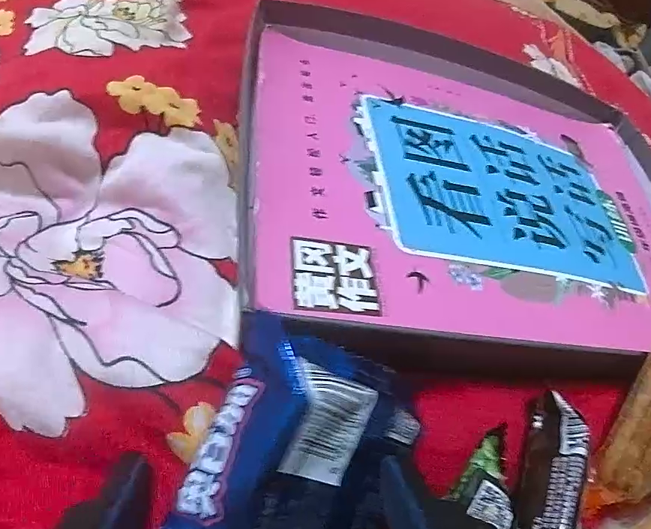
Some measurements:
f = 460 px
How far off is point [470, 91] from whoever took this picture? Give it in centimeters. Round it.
Around 29 cm.
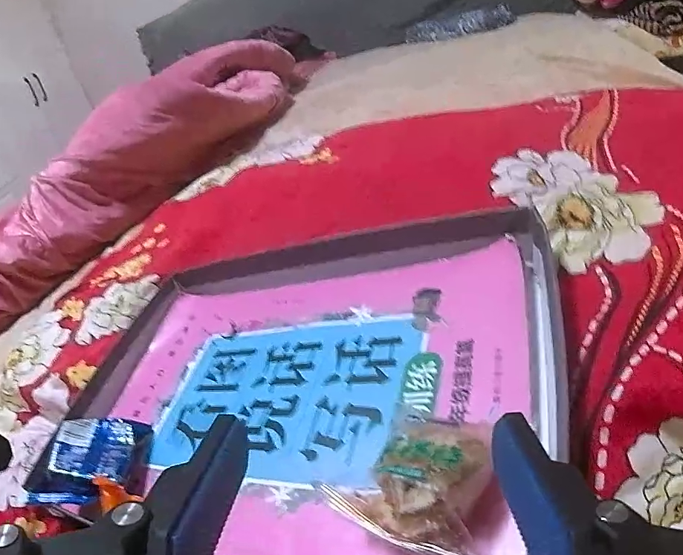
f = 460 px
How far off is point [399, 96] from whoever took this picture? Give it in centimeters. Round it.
Around 80 cm.
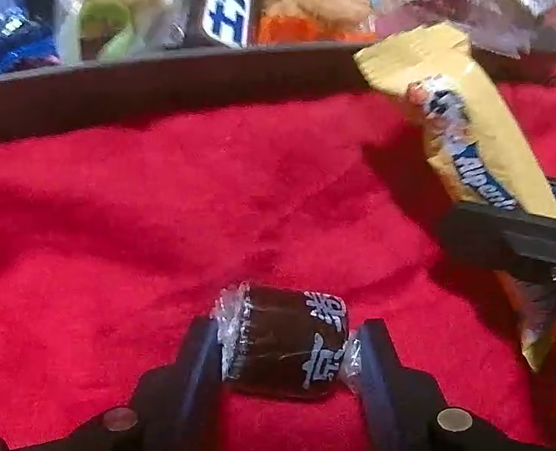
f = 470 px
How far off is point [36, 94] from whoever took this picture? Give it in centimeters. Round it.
Around 11 cm.
